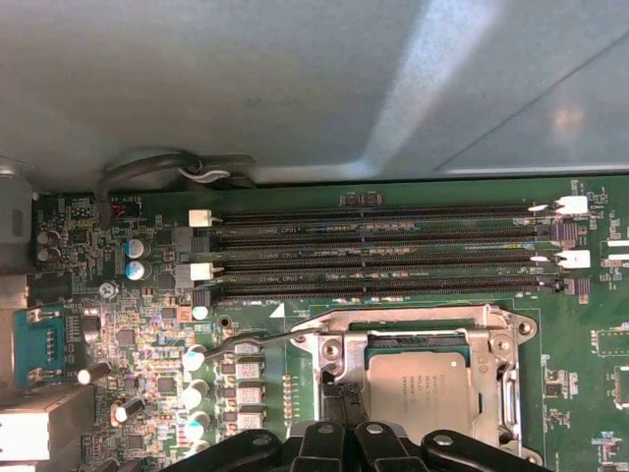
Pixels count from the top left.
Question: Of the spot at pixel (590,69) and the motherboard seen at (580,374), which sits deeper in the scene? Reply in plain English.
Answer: The motherboard seen at (580,374) sits farther back.

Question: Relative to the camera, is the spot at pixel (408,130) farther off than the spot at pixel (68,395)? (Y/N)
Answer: N.

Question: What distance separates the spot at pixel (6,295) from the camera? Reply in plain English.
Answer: It's roughly 14.3 cm from the lens.

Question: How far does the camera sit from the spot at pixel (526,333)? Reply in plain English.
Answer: Somewhere near 16.2 cm.

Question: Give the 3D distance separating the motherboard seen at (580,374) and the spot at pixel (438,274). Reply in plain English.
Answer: The distance is about 7.3 cm.

